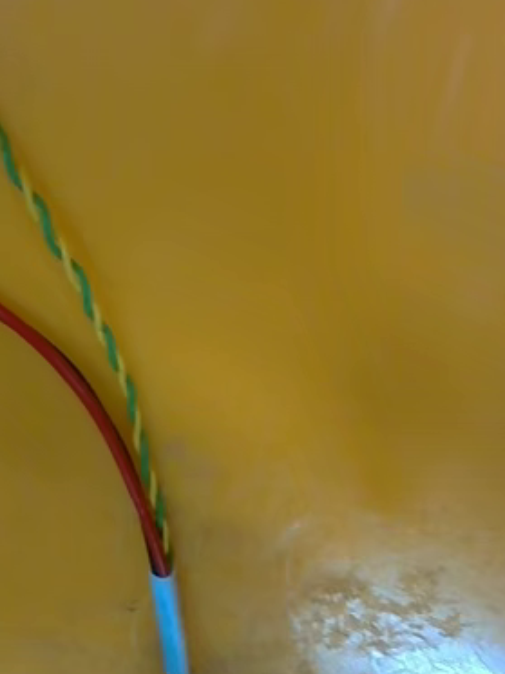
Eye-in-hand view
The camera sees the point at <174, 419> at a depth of 5 in.
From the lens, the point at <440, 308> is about 4 in away.
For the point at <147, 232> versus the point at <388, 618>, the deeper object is the point at <388, 618>.
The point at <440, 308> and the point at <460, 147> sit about 1 in from each other.
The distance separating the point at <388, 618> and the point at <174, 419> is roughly 2 in.
